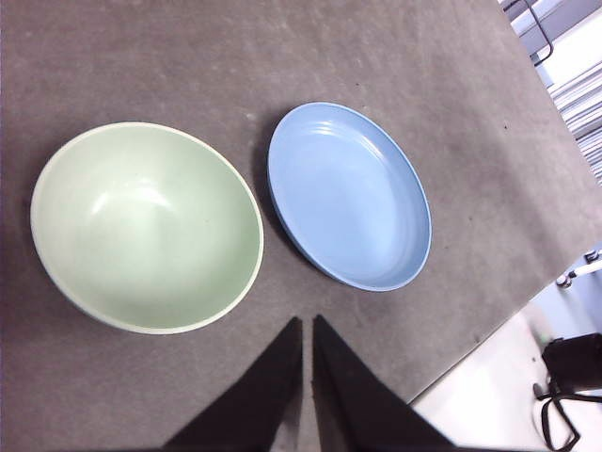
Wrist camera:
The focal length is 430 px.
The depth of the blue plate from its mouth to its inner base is 2.1 cm.
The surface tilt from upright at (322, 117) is 43°.
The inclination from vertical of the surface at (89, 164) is 23°.
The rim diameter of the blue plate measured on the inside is 19.0 cm.
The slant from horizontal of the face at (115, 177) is 56°.
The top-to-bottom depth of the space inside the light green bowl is 5.0 cm.
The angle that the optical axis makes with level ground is 49°.
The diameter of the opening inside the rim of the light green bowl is 12.9 cm.
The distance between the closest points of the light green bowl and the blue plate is 3.9 cm.
